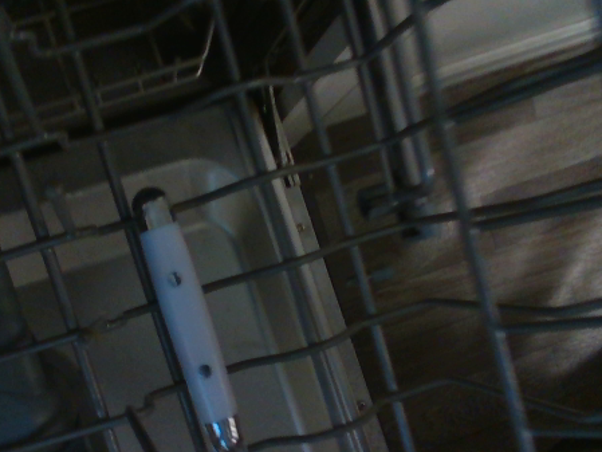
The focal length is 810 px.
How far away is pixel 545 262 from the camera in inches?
39.88

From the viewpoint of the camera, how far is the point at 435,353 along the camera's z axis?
3.263ft

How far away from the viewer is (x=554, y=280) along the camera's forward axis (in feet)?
3.332

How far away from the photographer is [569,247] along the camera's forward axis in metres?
1.023

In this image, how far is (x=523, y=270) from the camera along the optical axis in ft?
3.294

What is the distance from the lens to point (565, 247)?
1.021m

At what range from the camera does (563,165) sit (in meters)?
1.041

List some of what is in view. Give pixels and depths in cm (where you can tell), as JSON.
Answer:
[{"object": "spoon", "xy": [209, 385]}, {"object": "dishwasher", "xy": [467, 345], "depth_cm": 100.6}]
